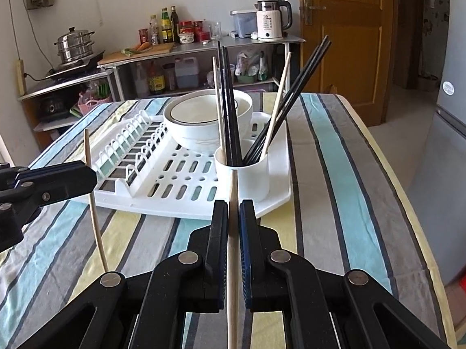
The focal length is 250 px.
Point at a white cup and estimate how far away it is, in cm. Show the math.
Location: (253, 177)
Endpoints: (217, 175), (268, 173)
Apparent span = √((268 − 217)² + (175 − 173)²) = 51 px
Physical span ≈ 6.3 cm
Depth = focal length × physical span ÷ apparent span = 250 × 6.3 ÷ 51 = 30.9 cm
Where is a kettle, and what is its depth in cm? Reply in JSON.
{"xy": [271, 27], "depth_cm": 127.2}
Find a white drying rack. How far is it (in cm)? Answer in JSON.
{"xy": [145, 172], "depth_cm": 38.7}
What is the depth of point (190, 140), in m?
0.386
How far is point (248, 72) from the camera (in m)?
1.700
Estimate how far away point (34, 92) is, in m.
1.219
